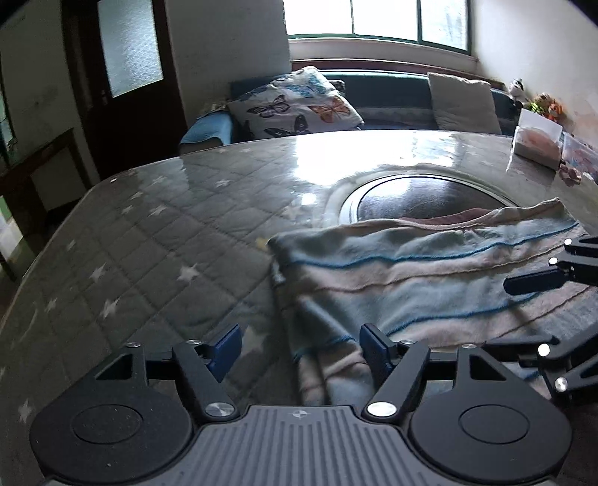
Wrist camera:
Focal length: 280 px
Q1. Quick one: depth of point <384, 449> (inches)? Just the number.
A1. 1.8

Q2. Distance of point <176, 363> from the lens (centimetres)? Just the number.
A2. 8.2

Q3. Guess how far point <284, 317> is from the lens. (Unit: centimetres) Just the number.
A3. 19.4

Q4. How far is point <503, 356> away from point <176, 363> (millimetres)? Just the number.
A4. 175

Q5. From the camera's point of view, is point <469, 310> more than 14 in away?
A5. nope

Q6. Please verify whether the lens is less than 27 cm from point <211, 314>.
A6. yep

